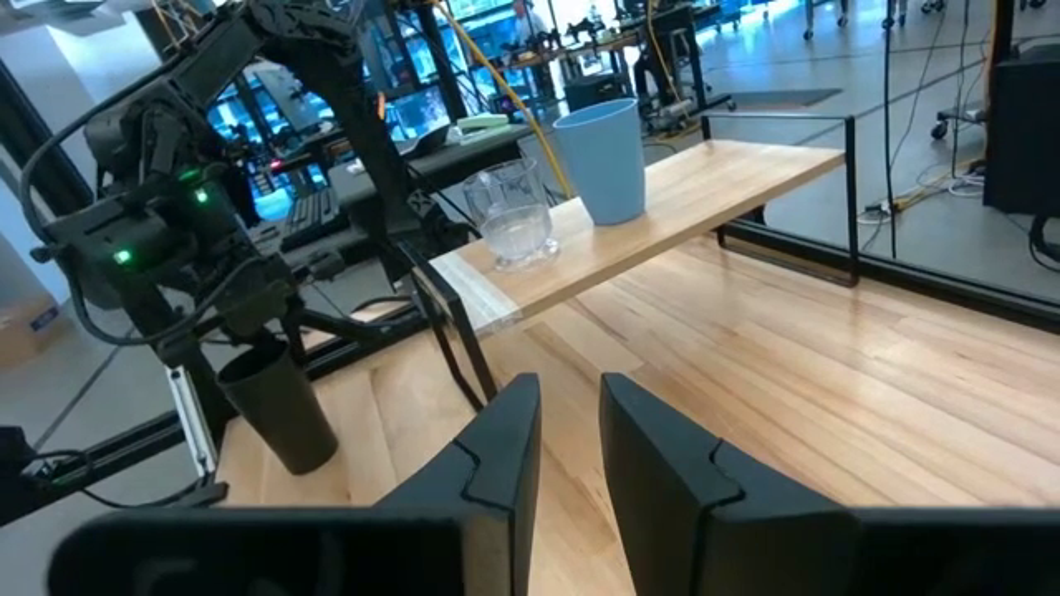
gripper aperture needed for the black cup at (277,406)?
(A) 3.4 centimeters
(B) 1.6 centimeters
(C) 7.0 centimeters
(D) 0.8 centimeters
(C) 7.0 centimeters
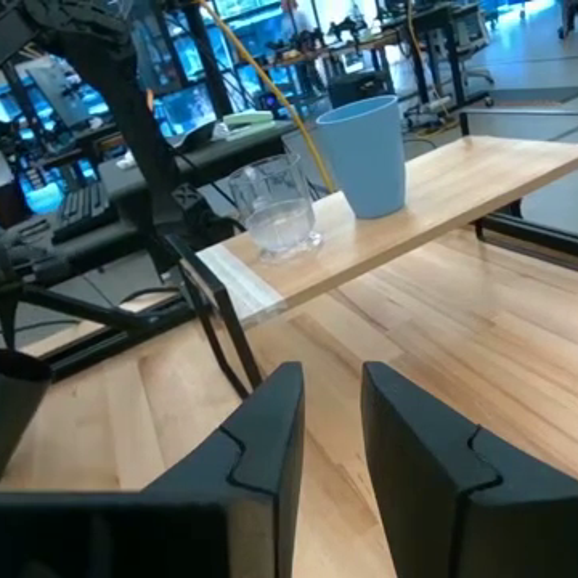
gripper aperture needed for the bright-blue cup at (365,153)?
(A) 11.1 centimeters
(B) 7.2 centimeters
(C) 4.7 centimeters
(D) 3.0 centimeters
(B) 7.2 centimeters
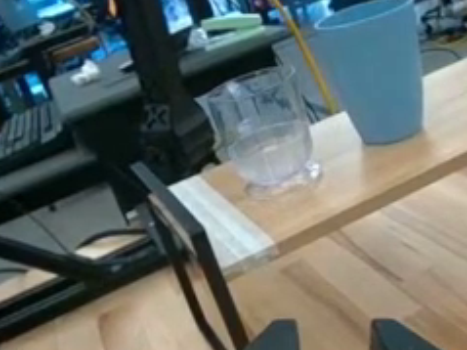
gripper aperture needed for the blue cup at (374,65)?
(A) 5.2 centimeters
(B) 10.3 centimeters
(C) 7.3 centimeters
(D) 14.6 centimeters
(C) 7.3 centimeters
